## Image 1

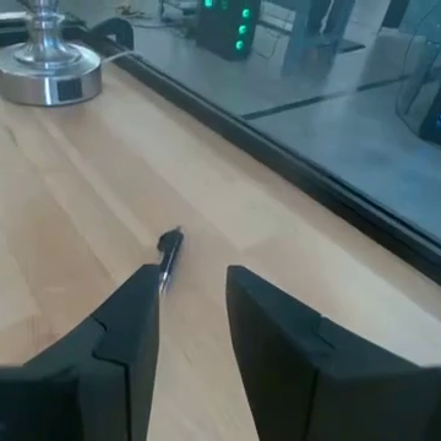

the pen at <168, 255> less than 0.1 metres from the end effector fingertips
Nope.
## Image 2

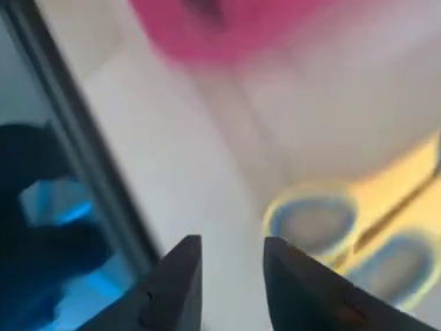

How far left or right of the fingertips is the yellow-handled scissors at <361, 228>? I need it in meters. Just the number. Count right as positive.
0.061
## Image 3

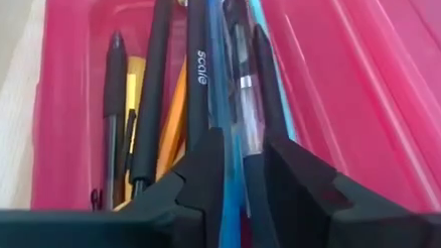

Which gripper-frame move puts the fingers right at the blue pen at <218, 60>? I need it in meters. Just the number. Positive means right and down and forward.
-0.009, -0.017, 0.045
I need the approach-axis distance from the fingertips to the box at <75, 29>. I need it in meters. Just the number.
0.081
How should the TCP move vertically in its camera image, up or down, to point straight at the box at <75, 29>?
up
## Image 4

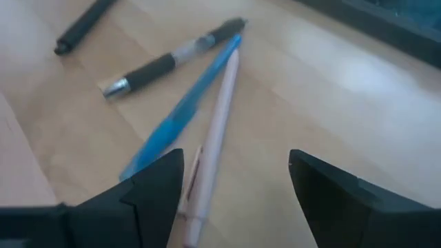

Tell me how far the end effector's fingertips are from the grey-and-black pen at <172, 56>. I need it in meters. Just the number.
0.100
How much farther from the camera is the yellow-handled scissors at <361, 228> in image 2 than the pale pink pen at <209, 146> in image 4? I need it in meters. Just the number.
0.039
